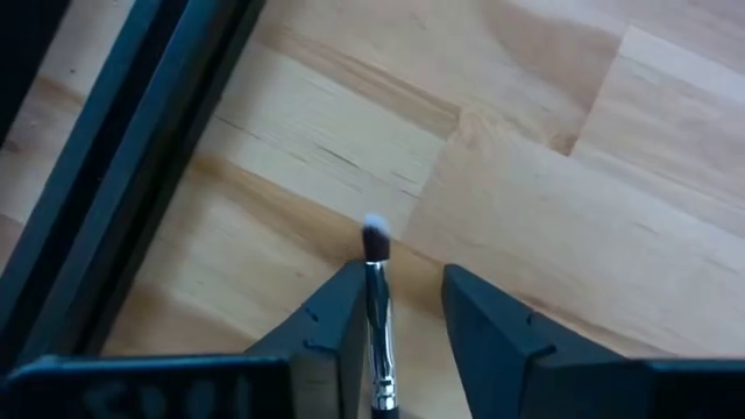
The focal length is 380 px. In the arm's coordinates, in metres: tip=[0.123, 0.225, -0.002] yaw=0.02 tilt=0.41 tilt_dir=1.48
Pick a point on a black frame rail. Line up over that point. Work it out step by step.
Black frame rail: at (128, 199)
Going straight down, the gripper lands at: (410, 278)
Offset right in the picture ≈ -0.075 m
Offset up in the picture ≈ 0.022 m
Picture right, in the arm's axes = (cos(yaw), sin(yaw)) = (cos(0.02), sin(0.02)) = (1.000, 0.020)
Picture up, in the arm's axes = (-sin(yaw), cos(yaw)) = (-0.020, 1.000)
Move = offset right * picture right + offset up * picture up = -0.075 * (1.000, 0.020) + 0.022 * (-0.020, 1.000) = (-0.075, 0.020) m
Target = tip + move = (0.123, 0.225) + (-0.075, 0.020) = (0.048, 0.245) m
Distance to move = sqrt((-0.075)^2 + 0.020^2) = 0.078 m
Already lined up (within 0.02 m)? 0.078 >= 0.02, so no
